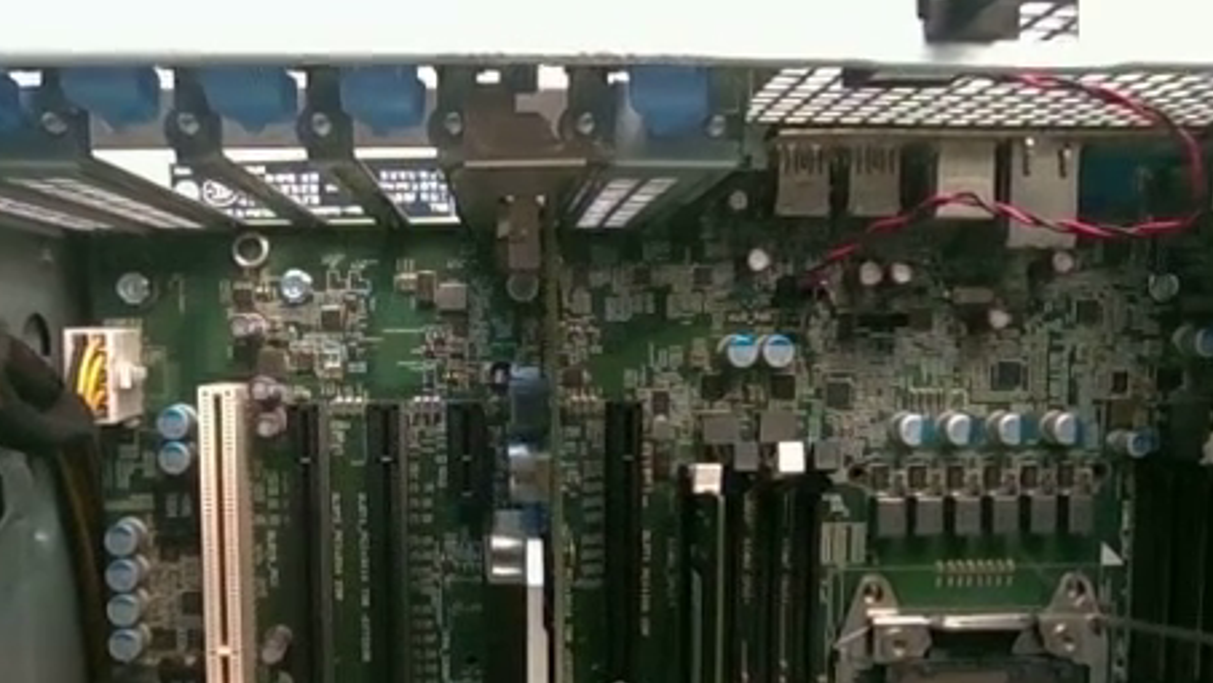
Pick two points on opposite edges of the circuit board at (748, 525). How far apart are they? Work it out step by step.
Physical span: about 26.5 cm
Endpoints: (139, 523), (1130, 527)
Span in the image = sqrt((1130 - 139)^2 + (527 - 523)^2) = 991 px
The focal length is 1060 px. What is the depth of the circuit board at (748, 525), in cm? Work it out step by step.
Distance = focal length * physical span / span in the image = 1060 * 26.5 / 991 = 28.3 cm
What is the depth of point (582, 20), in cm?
12.2
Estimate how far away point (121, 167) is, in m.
0.177
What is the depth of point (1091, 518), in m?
0.278
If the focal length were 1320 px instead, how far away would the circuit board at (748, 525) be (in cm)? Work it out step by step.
Distance = focal length * physical span / span in the image = 1320 * 26.5 / 991 = 35.3 cm
